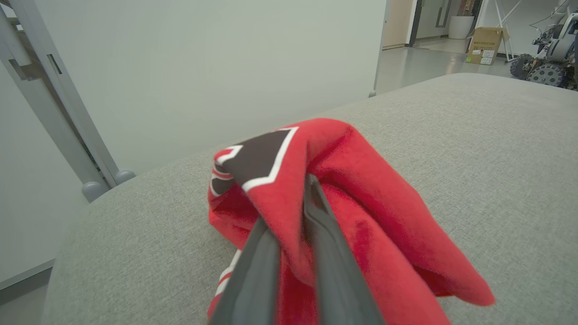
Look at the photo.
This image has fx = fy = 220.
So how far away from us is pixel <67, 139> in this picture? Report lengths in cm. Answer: 43.7 cm
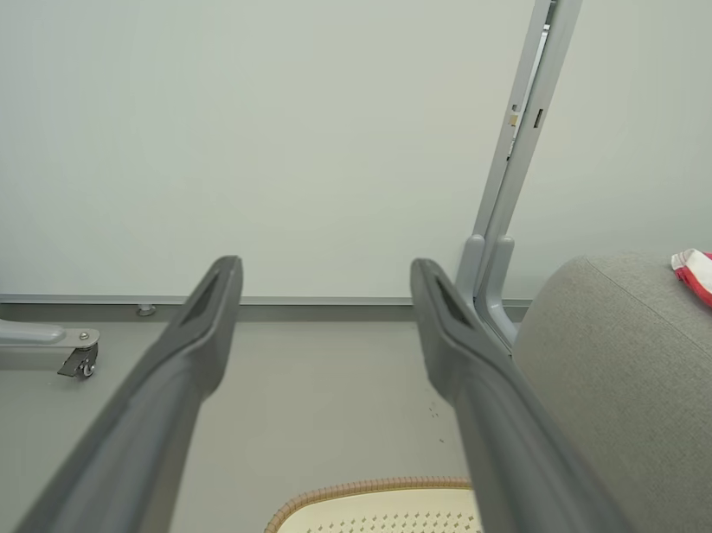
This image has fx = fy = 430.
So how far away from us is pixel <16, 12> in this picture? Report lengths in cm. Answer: 52.8 cm
